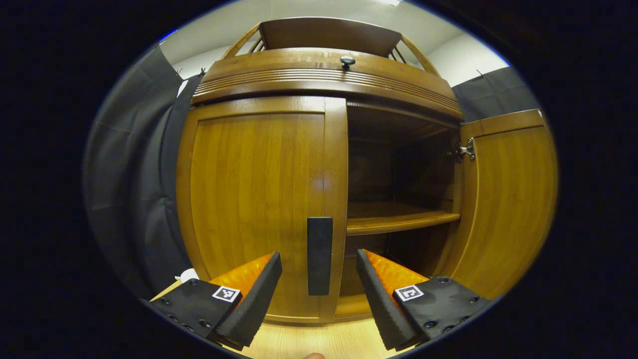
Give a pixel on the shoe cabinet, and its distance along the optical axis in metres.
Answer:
(324, 80), 0.204 metres

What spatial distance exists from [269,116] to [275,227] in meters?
0.181

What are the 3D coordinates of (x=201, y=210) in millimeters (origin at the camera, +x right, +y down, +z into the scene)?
(-186, 51, 201)

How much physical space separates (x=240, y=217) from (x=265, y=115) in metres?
0.173

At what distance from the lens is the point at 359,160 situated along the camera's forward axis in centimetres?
56.5

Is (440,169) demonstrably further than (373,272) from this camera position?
Yes

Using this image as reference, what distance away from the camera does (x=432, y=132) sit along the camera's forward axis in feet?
1.041

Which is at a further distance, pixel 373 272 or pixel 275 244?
pixel 275 244

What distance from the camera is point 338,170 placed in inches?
8.57

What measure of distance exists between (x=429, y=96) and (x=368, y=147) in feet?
1.153

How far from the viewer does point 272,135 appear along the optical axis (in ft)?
0.688

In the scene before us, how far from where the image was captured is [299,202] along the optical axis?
0.215 meters

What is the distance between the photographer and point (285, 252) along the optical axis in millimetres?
213

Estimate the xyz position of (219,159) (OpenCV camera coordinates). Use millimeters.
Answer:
(-148, -39, 204)

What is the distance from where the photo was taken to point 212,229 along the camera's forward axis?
20.3 centimetres

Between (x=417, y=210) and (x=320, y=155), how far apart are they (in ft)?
1.000

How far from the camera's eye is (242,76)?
19.8 cm

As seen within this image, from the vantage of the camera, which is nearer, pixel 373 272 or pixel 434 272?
pixel 373 272
